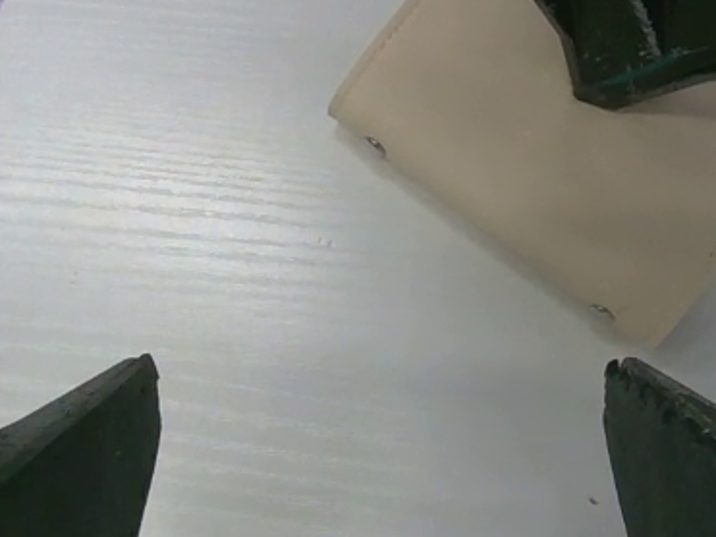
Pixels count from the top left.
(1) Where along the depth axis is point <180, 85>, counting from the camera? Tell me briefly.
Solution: Roughly 23.2 centimeters from the viewpoint.
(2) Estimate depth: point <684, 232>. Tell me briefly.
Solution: Close to 20.5 centimeters.
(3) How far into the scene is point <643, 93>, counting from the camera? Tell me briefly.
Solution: Depth: 19.1 centimeters.
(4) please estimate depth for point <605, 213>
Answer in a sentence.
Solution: The depth is 20.6 centimeters.
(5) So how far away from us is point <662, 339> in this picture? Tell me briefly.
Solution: About 21.9 centimeters.
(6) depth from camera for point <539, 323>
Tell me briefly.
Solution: Around 21.9 centimeters.
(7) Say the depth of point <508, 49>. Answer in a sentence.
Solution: The depth is 21.8 centimeters.
